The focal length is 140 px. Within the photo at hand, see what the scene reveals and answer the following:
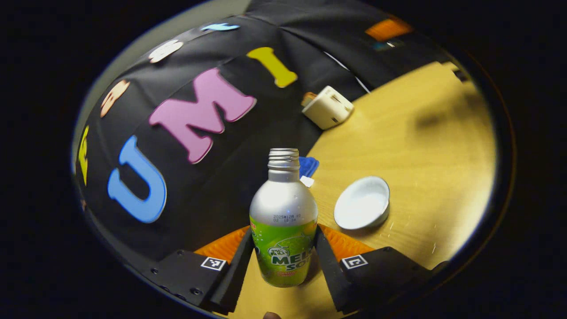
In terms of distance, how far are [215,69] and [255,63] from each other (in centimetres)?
19.2

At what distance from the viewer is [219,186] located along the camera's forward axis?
0.462 metres

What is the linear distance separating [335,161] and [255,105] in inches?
15.34

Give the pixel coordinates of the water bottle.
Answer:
[283,212]

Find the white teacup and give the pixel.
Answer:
[362,208]

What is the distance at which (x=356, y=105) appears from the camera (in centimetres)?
52.3

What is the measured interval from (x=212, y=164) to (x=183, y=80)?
0.443 m

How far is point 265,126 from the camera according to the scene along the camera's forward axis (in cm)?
54.0

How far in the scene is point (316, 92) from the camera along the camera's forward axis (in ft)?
1.907

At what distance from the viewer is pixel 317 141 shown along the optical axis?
62.8 centimetres

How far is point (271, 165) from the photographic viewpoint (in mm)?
110

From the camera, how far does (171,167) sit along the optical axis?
15.31 inches

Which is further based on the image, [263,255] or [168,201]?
[168,201]

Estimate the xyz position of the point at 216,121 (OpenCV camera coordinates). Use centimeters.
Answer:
(-24.0, -16.6, 45.2)

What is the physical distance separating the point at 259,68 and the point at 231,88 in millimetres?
192

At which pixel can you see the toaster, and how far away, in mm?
(328, 107), 507 mm

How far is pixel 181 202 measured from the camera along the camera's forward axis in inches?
15.76

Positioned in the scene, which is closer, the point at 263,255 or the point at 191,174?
the point at 263,255

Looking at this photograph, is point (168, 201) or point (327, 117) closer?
point (168, 201)

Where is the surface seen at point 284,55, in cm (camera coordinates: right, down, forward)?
(0.7, -63.7, 54.3)
